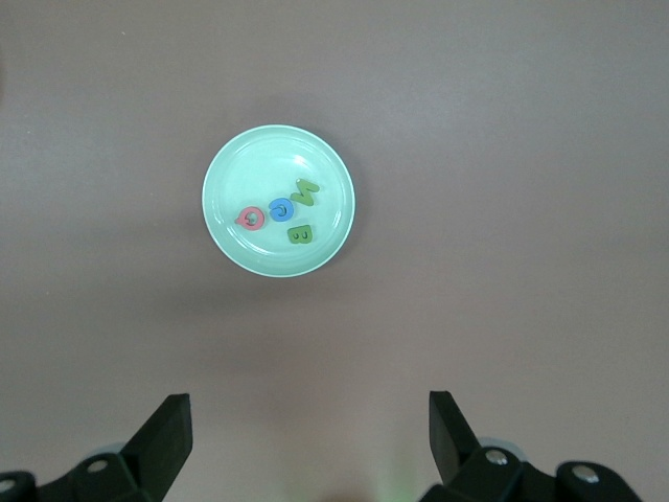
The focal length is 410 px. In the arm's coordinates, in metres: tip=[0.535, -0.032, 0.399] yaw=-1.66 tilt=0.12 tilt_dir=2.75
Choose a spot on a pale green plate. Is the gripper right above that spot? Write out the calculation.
Pale green plate: at (240, 168)
Where the gripper would land: (336, 231)
Error right in the image: about -0.125 m
Error up in the image: about 0.083 m
Image right, in the arm's axes = (cos(yaw), sin(yaw)) = (cos(-1.66), sin(-1.66)) = (-0.089, -0.996)
Image up, in the arm's axes = (-sin(yaw), cos(yaw)) = (0.996, -0.089)
Move = error right * image right + error up * image up = -0.125 * (-0.089, -0.996) + 0.083 * (0.996, -0.089) = (0.094, 0.117) m
Target = tip + move = (0.535, -0.032) + (0.094, 0.117) = (0.629, 0.085) m
Length of the move = sqrt(0.094^2 + 0.117^2) = 0.150 m
Lined up (within 0.02 m)? 0.150 >= 0.02, so no
